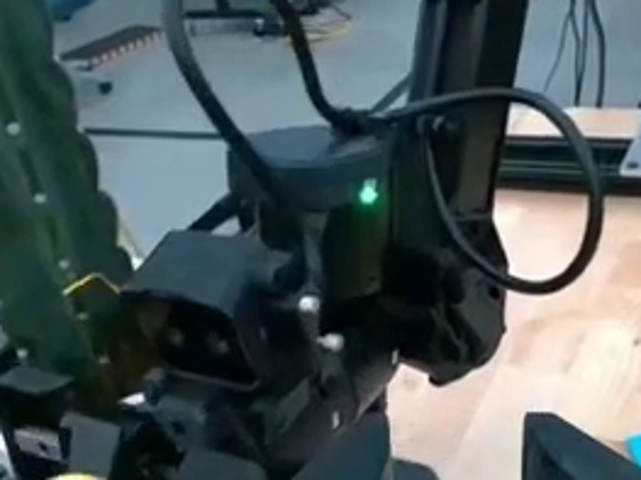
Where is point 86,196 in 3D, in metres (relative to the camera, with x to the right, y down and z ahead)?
(-0.102, -0.019, 0.357)

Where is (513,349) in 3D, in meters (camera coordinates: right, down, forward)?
(0.134, 0.076, 0.535)

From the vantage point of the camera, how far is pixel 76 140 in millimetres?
350

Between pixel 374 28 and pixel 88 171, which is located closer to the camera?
pixel 88 171

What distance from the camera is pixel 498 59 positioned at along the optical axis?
1.207 ft

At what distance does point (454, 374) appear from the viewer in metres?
0.384

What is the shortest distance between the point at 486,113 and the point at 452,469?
212 millimetres

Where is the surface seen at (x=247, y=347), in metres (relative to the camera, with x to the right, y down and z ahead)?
(-0.024, 0.036, 0.265)

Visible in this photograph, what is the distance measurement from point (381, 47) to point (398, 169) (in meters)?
3.851

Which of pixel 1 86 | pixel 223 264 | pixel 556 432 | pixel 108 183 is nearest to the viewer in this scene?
pixel 556 432

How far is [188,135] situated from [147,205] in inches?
25.48

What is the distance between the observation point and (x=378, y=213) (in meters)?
0.322

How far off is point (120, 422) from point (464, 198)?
0.605ft

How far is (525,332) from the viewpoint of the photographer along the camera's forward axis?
54.8 cm

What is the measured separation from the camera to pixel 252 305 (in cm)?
26.5

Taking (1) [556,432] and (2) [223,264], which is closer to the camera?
(1) [556,432]

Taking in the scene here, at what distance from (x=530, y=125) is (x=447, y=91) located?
0.486 m

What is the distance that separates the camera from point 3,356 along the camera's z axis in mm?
424

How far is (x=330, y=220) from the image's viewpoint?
306mm

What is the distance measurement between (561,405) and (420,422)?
0.089 meters

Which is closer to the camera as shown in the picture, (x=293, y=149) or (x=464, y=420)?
(x=293, y=149)

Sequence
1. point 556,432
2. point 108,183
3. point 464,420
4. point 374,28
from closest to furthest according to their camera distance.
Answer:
point 556,432
point 464,420
point 108,183
point 374,28

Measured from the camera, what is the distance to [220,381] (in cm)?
28.6
